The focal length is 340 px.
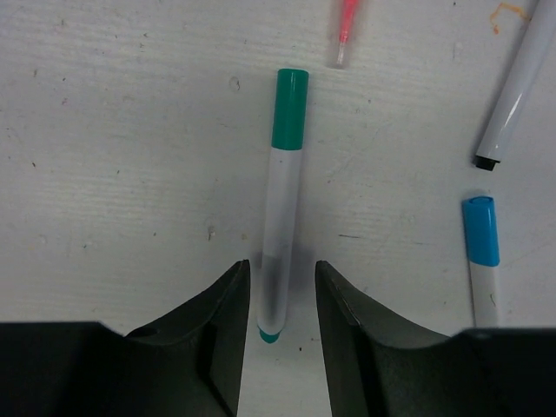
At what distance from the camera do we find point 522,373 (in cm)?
3.2

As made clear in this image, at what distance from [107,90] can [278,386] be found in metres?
0.164

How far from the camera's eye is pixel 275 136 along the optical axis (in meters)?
0.138

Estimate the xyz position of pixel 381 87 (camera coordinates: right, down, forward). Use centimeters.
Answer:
(3.9, -5.2, 13.8)

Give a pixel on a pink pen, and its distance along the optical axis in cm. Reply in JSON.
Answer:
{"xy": [347, 22], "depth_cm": 12.9}

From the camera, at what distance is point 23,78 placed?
13.3 centimetres

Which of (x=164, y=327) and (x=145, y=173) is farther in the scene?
(x=145, y=173)

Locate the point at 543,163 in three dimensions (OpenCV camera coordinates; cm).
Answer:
(11.5, -2.2, 15.1)

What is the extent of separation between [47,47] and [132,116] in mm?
39

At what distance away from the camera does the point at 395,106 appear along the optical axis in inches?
5.55

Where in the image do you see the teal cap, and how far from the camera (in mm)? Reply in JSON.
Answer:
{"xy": [290, 109], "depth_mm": 134}

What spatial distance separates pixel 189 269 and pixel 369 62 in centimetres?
11.9

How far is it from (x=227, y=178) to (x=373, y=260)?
0.255ft

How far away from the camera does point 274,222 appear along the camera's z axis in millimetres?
154

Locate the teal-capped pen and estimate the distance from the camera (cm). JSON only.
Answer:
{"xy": [280, 221], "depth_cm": 15.4}

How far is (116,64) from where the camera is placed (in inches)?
5.21

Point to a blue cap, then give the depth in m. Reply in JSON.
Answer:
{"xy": [480, 230], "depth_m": 0.152}

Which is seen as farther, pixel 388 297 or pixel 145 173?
pixel 388 297

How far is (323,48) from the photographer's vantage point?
0.437 ft

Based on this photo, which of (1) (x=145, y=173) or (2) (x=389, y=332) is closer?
(2) (x=389, y=332)

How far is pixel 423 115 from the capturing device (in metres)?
0.142
